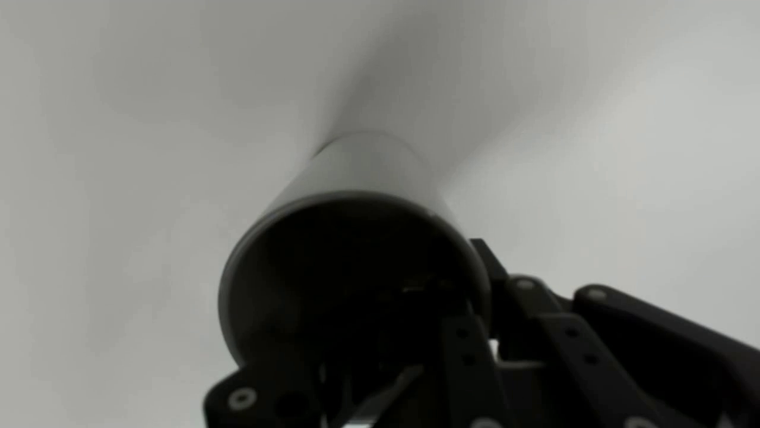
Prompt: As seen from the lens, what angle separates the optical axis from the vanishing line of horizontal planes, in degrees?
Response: 71 deg

